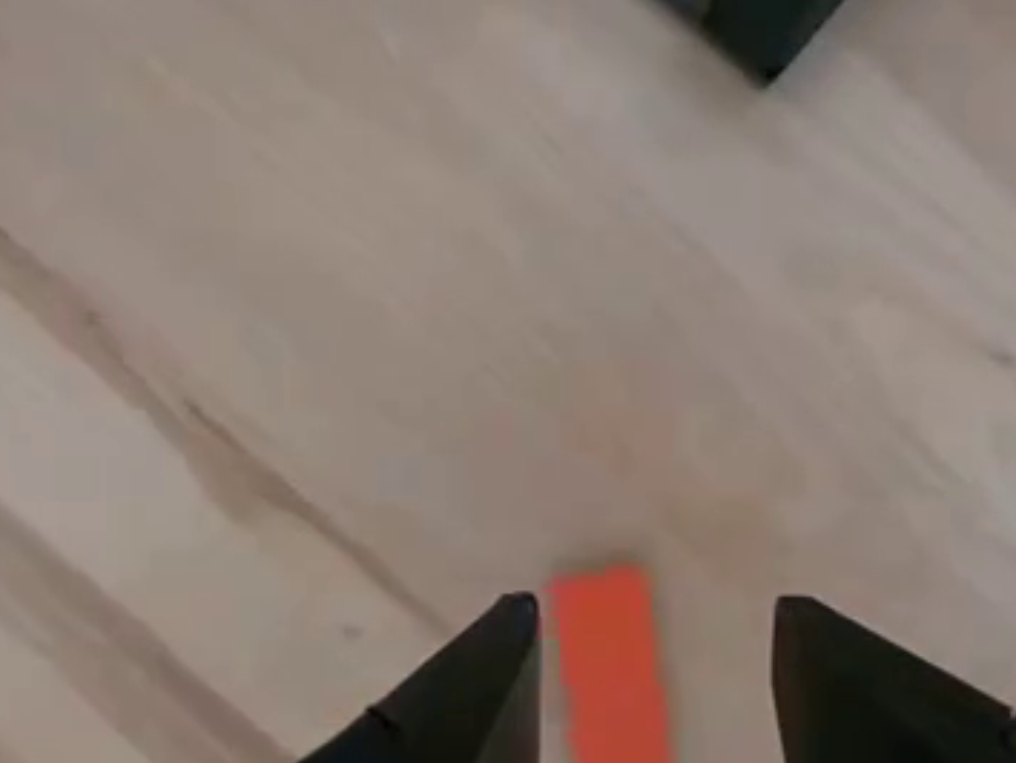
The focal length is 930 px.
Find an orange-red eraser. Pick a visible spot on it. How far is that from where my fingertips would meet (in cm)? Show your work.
Where the fingertips would meet: at (653, 631), depth ~ 10.9 cm
Orange-red eraser: at (609, 678), depth ~ 19.1 cm
Forward = object depth - fingertip depth = 19.1 - 10.9 = 8.2 cm
Right of the fingertips ~ -0.1 cm
Down from the fingertips ~ 2.4 cm
Distance = sqrt(forward**2 + right**2 + down**2) = sqrt(8.2**2 + (-0.1)**2 + 2.4**2) = 8.5 cm
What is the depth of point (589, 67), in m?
0.18
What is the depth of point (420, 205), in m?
0.19
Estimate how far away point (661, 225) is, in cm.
18.6
